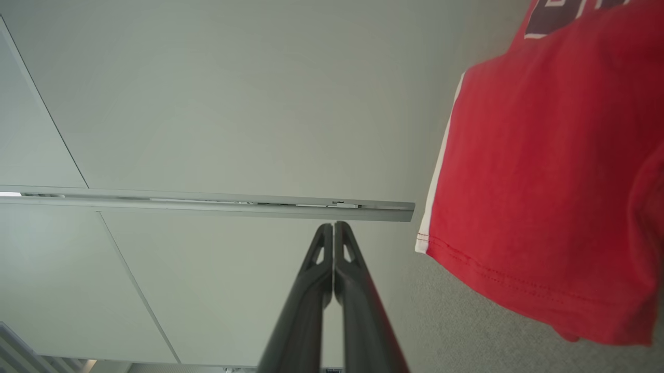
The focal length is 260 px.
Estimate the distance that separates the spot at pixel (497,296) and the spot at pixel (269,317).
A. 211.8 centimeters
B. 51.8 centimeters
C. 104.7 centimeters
C
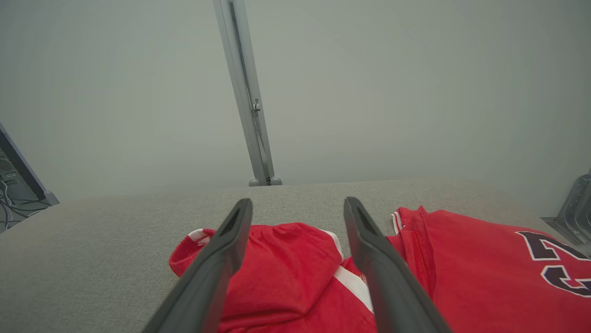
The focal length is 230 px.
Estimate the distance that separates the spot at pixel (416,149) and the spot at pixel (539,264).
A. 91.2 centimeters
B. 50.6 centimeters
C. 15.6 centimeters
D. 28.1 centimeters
B
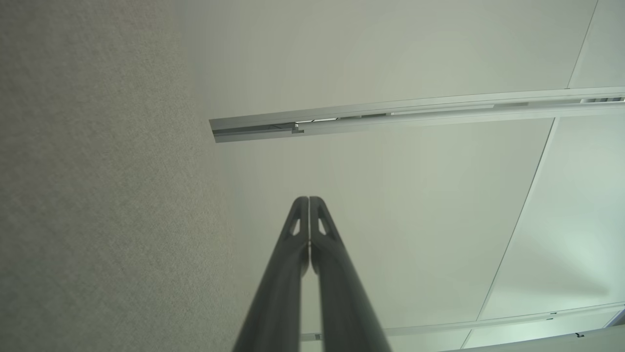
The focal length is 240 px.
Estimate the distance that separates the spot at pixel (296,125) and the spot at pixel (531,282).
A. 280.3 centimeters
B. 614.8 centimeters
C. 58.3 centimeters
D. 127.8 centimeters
D
